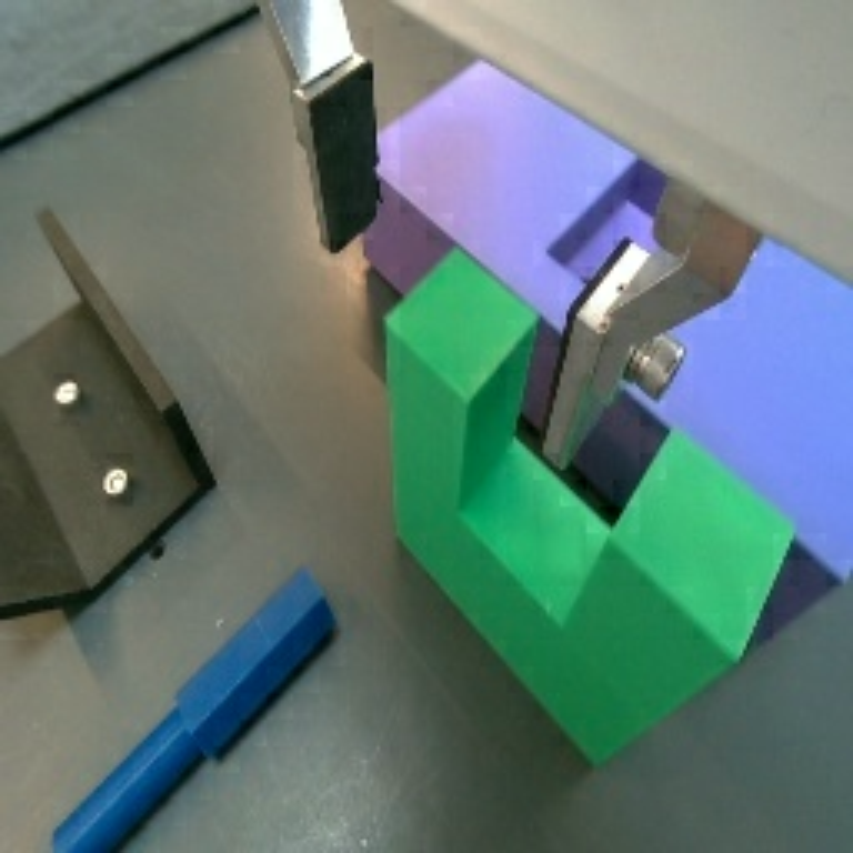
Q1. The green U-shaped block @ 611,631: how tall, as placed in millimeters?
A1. 99

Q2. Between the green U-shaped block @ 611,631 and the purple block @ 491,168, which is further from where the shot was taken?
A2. purple block

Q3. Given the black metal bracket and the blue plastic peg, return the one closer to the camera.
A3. blue plastic peg

